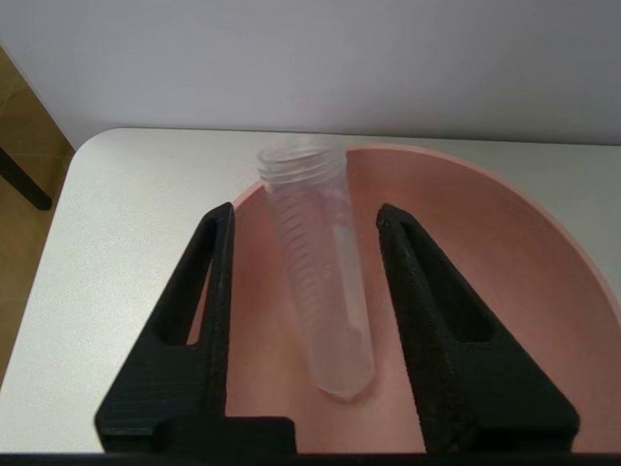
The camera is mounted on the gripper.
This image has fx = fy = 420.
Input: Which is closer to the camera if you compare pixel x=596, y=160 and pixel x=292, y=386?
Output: Looks like pixel x=292, y=386.
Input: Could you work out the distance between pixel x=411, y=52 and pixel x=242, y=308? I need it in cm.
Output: Estimated: 15.1 cm.
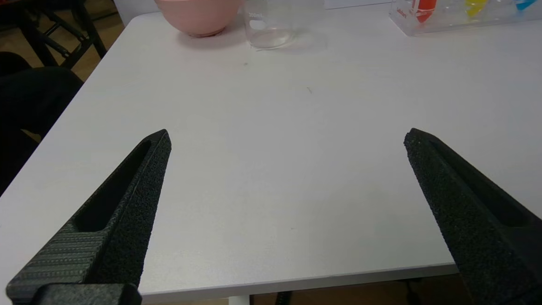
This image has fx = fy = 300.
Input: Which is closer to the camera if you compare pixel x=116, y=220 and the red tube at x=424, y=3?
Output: Looks like pixel x=116, y=220.
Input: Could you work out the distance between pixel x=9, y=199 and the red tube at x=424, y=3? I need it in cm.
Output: Estimated: 56.0 cm.
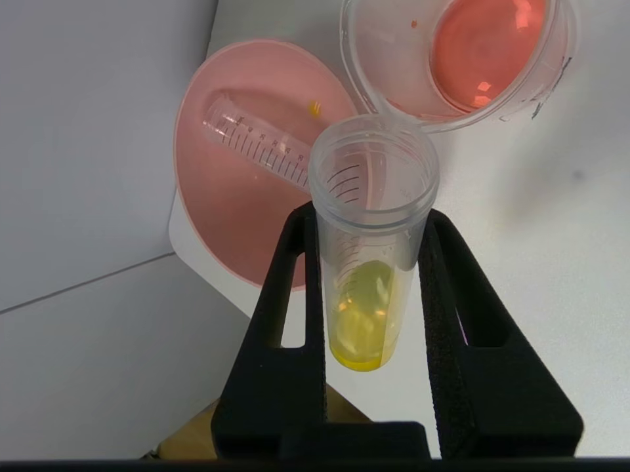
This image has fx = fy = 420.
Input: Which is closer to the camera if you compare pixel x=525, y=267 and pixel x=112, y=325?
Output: Looks like pixel x=525, y=267.
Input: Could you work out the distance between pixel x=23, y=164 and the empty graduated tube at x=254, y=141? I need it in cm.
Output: Estimated: 15.7 cm.
